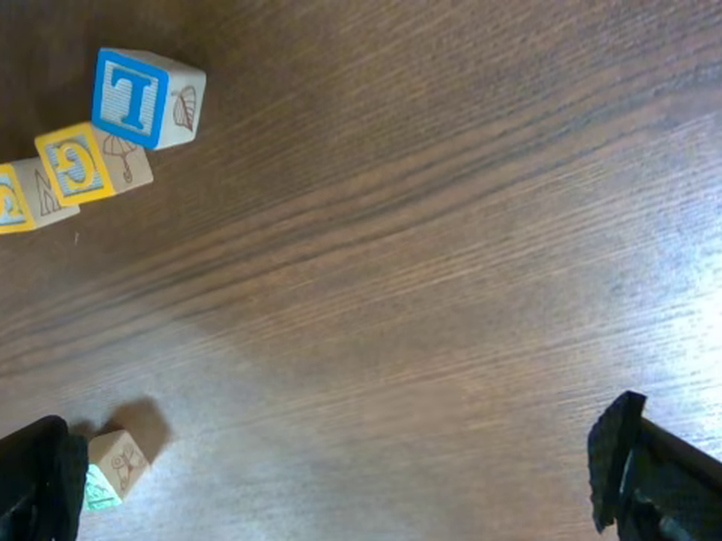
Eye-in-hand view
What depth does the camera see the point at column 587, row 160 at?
~19.0 cm
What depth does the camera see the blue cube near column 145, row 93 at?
~17.8 cm
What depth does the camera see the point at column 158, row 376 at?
~26.6 cm
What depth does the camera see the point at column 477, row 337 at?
~22.4 cm
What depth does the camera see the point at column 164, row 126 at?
~18.4 cm
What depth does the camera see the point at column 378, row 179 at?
~20.6 cm
